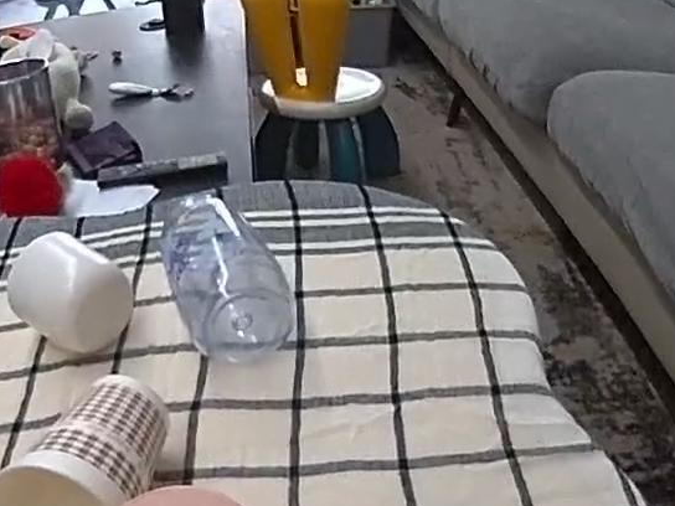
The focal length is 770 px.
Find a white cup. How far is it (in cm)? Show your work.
Pixel: (65, 289)
Endpoints: (40, 334), (98, 253)
Size in the image = √((98 − 40)² + (334 − 253)²) = 100 px
Real size ≈ 6.5 cm
Distance = focal length × real size / size in the image = 770 × 6.5 / 100 = 50.0 cm
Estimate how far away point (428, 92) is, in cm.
218.4
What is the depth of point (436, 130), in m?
1.96
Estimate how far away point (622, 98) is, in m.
1.04
